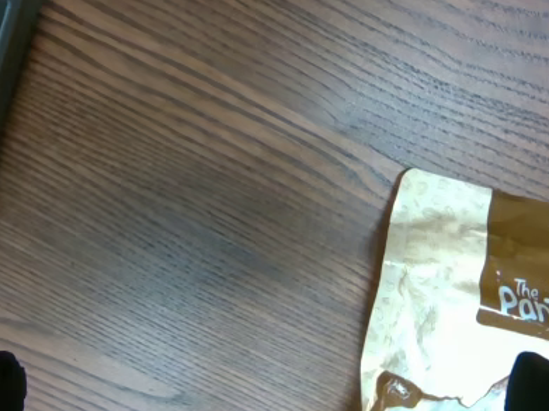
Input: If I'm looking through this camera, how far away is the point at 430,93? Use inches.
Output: 8.2 inches
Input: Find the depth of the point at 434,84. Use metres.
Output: 0.208 metres
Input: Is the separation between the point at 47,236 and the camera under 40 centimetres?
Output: yes
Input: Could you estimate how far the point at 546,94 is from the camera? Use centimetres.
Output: 20.8 centimetres
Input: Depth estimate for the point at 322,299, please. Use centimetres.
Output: 23.4 centimetres
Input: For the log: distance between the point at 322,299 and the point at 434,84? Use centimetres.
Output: 11.6 centimetres
